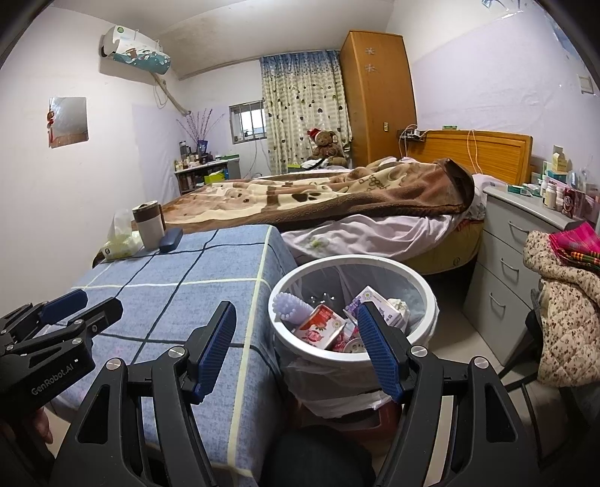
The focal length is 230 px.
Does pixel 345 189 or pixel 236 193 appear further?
pixel 236 193

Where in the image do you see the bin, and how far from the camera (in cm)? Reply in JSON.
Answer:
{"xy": [420, 277], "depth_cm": 31.8}

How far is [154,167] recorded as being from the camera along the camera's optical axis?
1987mm

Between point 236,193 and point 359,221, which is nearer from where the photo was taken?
point 359,221

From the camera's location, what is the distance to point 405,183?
931 mm

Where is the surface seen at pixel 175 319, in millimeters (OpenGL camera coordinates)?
(-182, -109, -309)

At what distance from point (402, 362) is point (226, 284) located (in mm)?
351

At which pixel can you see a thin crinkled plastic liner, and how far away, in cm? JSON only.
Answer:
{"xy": [338, 397], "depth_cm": 23.1}

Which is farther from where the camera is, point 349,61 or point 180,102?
point 180,102

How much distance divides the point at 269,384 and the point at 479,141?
148.8cm

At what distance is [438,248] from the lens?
2.339ft

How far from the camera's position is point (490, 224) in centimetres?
61.5

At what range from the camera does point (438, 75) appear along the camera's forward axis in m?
1.149

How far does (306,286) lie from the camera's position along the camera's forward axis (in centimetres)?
40.3

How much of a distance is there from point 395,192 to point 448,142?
3.050 ft

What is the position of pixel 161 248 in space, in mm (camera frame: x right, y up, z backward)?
(-360, -1, -554)

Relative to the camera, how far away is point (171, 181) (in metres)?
2.321

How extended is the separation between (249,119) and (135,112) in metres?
1.454

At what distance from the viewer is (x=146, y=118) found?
5.667 ft
